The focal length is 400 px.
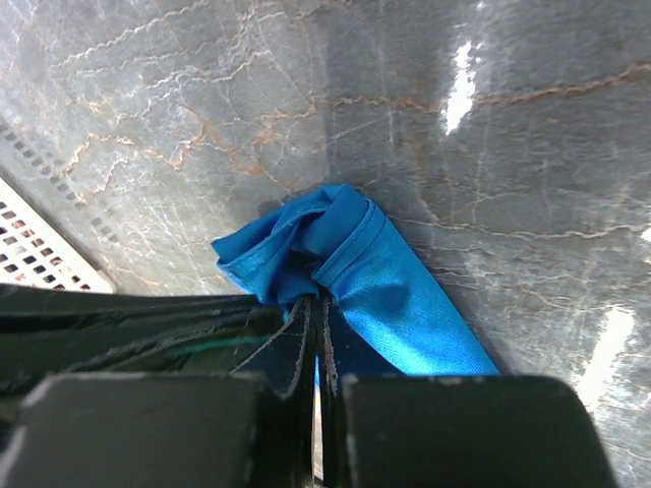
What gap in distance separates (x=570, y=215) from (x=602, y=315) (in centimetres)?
3.2

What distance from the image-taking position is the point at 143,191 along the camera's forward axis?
0.211 metres

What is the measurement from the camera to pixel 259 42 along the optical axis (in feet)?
0.380

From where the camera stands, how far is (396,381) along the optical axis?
3.4 cm

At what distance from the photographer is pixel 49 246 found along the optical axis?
1.049 ft

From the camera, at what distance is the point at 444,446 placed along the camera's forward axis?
0.031m

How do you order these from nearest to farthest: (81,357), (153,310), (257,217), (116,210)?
(81,357)
(153,310)
(257,217)
(116,210)

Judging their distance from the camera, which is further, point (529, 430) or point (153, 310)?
point (153, 310)

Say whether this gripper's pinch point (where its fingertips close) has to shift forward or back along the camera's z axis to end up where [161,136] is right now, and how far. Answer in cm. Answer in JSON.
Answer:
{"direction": "forward", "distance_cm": 2.3}

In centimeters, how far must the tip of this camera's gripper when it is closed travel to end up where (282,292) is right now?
1.8

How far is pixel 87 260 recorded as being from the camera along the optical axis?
0.346 metres

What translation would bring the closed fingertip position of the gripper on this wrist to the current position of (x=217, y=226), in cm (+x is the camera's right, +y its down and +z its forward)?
(-4.9, -3.0, 4.1)

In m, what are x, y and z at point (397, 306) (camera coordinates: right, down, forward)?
(0.024, 0.020, 0.129)

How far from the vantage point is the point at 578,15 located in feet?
0.241

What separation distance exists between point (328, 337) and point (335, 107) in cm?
6.5

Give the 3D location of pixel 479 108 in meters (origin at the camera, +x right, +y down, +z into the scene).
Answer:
(0.037, -0.032, 0.093)

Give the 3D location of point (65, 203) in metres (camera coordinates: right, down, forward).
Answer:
(-0.191, -0.031, 0.292)

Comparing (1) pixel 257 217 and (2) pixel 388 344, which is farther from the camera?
(1) pixel 257 217

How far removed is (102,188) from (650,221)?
0.258 metres

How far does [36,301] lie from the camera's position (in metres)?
0.096

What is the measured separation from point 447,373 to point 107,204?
22.3 centimetres

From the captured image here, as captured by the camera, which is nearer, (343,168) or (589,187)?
(589,187)

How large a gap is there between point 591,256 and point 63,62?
0.728 ft

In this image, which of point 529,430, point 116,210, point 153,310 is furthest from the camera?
point 116,210

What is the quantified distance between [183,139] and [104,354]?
0.100 meters

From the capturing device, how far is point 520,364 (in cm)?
13.3

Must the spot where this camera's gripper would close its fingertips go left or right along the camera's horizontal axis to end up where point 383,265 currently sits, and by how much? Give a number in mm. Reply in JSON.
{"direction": "right", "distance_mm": 21}
